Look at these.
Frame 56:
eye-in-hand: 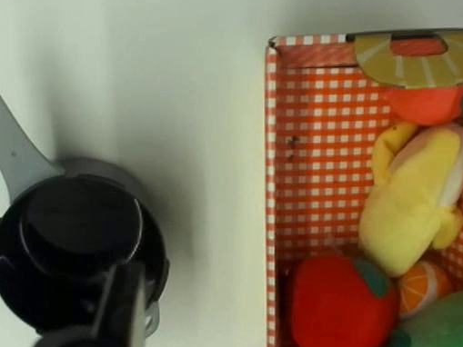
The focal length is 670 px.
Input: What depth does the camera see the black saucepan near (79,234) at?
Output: 0.506 m
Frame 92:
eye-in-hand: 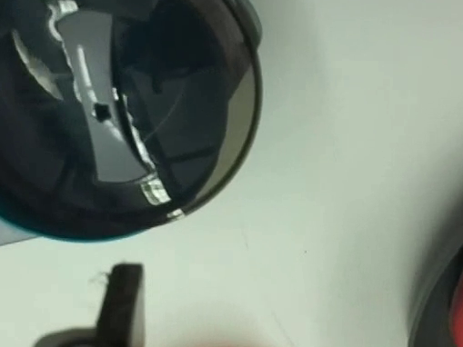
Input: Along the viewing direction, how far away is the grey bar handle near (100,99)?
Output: 0.228 m
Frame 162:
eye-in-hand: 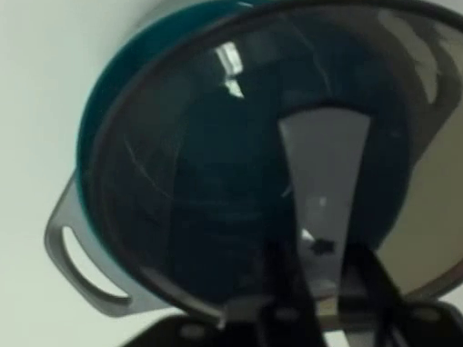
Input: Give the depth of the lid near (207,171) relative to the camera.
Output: 0.174 m
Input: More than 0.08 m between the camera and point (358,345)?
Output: yes
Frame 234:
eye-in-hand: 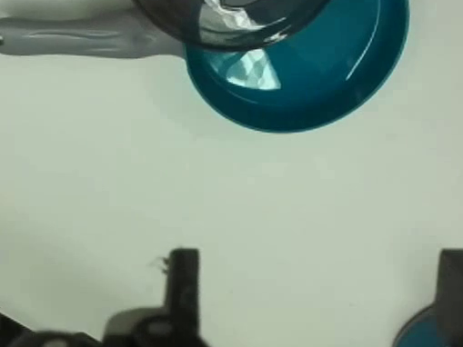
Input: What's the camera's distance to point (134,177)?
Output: 0.426 m
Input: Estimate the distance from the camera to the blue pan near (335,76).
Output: 0.391 m
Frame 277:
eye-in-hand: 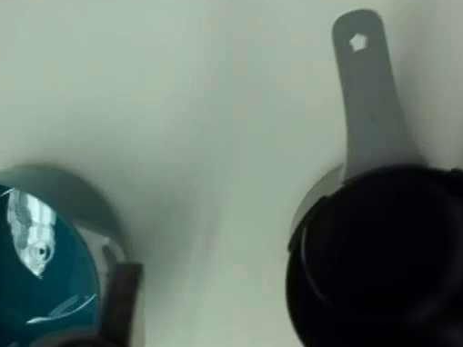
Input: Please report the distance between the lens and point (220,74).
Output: 0.388 m
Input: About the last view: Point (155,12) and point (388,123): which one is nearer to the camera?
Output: point (388,123)
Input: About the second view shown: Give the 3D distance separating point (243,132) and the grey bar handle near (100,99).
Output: 0.055 m
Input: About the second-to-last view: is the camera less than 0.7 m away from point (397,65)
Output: yes
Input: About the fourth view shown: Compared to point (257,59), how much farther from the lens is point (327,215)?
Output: 0.090 m
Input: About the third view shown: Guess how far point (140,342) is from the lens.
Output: 0.116 m
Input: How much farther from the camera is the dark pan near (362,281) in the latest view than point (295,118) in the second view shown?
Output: 0.052 m
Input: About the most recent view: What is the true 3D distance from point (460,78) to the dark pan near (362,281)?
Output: 0.127 m
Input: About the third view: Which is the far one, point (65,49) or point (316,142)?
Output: point (65,49)
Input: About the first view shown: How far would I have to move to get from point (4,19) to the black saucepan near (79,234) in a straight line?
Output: 0.166 m
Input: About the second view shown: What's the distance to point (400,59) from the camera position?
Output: 0.336 m
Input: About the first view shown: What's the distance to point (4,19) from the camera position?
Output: 0.462 m
